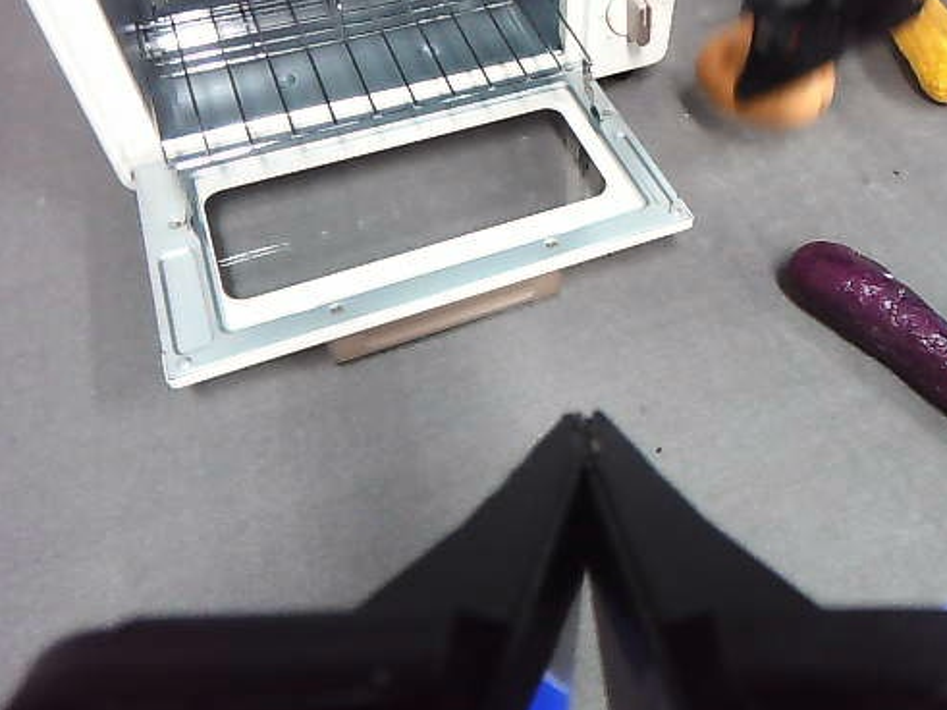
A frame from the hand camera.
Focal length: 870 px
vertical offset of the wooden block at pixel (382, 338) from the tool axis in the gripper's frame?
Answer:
down 13.9 cm
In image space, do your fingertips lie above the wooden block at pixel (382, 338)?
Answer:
no
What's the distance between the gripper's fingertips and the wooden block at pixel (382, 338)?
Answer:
38.1 cm
